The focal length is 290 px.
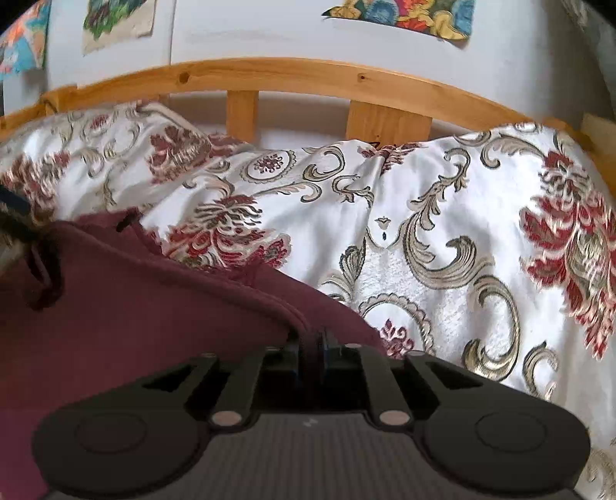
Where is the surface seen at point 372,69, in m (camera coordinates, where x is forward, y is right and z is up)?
(0.312, 0.082, 0.269)

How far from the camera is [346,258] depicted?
21.0 centimetres

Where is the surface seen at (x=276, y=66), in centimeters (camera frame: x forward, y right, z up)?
(33.1, -5.1, 28.6)

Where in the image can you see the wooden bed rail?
(308, 77)

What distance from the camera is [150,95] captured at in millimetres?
377

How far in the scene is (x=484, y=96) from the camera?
1.109 feet

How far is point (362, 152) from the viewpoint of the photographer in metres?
0.339

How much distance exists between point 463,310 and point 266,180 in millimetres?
248

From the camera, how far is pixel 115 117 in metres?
0.348

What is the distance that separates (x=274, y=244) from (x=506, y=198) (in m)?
0.205

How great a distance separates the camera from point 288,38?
0.352 metres

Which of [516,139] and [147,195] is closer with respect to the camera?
[516,139]

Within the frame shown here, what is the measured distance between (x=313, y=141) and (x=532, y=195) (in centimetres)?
32.1

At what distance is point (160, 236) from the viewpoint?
9.74 inches

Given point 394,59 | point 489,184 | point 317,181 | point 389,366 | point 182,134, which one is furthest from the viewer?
point 182,134

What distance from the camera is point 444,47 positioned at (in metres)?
0.311

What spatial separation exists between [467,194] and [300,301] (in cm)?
18.2
